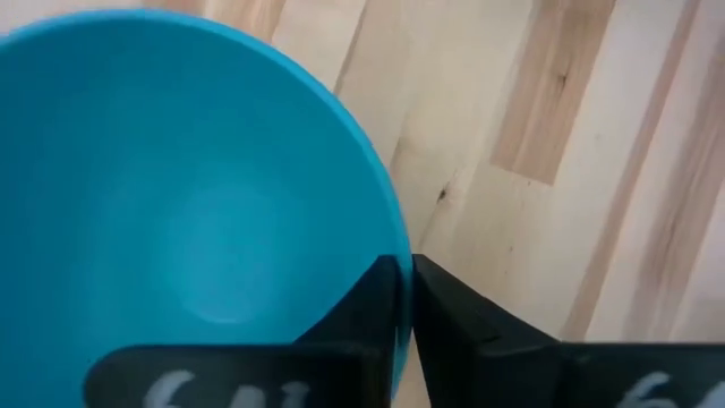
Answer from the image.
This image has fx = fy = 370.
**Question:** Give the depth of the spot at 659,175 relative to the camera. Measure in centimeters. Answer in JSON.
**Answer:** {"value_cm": 19.9}

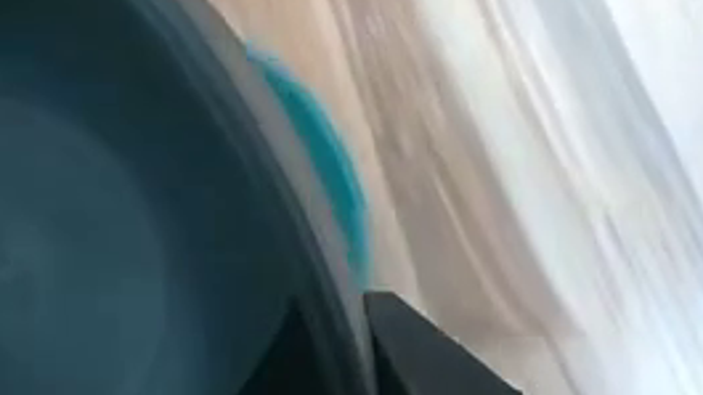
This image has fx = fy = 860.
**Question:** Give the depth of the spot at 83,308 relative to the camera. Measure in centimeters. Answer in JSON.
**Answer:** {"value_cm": 13.3}

